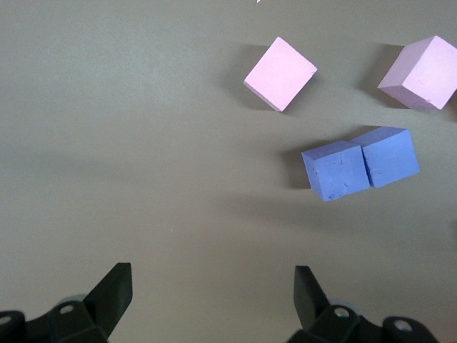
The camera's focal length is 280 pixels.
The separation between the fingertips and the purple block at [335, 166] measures 25cm.
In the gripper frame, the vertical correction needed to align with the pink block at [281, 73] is 17cm up.
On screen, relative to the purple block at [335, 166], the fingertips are lower.
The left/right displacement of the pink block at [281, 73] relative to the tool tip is 7cm right.
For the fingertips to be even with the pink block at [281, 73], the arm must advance 18cm.
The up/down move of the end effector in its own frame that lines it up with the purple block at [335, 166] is 6cm up.
